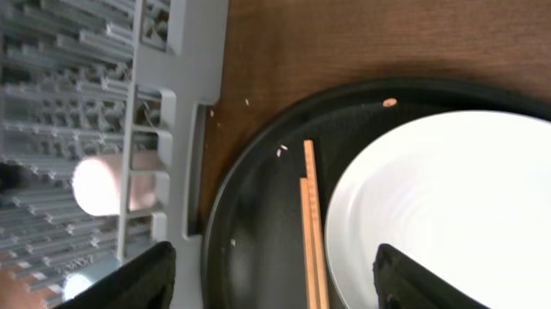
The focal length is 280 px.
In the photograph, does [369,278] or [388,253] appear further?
[369,278]

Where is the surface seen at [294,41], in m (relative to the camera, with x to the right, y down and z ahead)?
(0.018, -0.111, 0.274)

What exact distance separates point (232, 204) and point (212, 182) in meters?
0.040

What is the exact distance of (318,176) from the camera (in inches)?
10.06

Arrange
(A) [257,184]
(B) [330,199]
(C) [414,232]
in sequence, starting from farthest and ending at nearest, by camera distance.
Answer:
(A) [257,184] > (B) [330,199] > (C) [414,232]

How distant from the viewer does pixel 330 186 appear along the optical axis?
250 millimetres

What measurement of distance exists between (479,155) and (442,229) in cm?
5.8

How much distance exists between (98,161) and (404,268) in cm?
27.6

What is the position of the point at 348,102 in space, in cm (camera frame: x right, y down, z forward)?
(6.1, -4.3, 23.7)

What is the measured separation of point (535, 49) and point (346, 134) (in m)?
0.134

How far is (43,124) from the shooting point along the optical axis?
1.646ft

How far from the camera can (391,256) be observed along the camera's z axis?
0.082 m

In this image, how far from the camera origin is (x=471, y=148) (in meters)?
0.194

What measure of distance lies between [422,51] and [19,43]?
2.061 ft

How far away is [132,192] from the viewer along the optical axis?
10.13 inches

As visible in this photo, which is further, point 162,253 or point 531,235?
point 531,235

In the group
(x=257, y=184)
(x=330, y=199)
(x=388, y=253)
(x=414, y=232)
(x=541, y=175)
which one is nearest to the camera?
(x=388, y=253)

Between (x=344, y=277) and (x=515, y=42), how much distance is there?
208 millimetres

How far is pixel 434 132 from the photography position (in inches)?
7.78

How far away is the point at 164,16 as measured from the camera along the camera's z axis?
33.8cm

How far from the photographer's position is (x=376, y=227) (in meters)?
0.228

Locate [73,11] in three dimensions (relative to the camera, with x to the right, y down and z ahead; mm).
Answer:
(-273, -193, 375)

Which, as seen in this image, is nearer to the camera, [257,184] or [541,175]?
[541,175]
